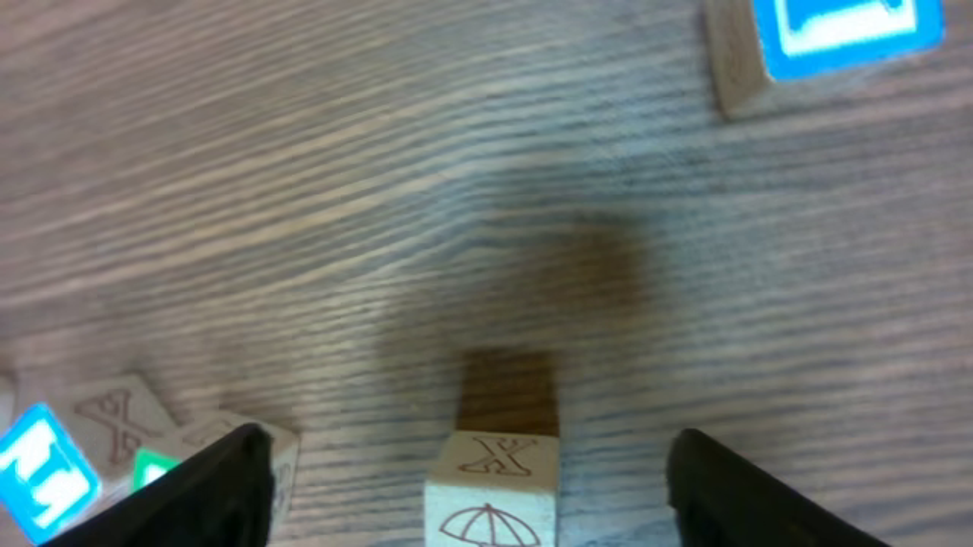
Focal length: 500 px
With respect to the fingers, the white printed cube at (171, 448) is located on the left.
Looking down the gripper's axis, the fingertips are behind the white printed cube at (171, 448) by 2.6 cm.
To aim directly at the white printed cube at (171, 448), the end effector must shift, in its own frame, down.
